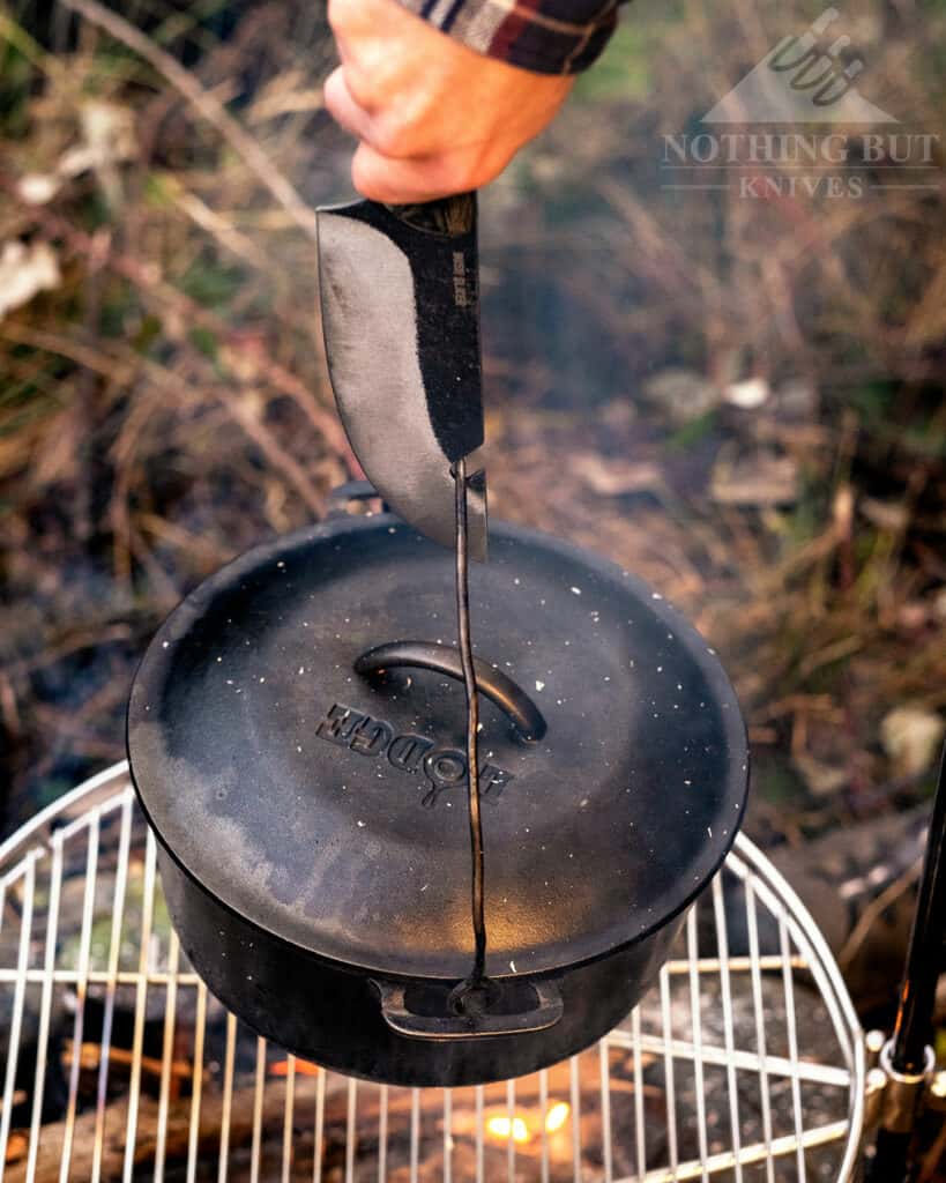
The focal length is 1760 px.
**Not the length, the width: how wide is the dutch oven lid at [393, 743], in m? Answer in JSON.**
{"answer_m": 0.280}

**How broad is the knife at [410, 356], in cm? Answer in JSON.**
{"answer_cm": 5.8}

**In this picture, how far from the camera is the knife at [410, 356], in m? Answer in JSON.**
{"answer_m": 0.677}

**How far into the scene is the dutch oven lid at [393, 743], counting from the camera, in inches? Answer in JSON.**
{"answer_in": 31.7}

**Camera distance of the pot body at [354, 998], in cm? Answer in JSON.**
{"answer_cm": 77.3}

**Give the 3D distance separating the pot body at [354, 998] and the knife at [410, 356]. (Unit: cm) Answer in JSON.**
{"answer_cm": 28.7}

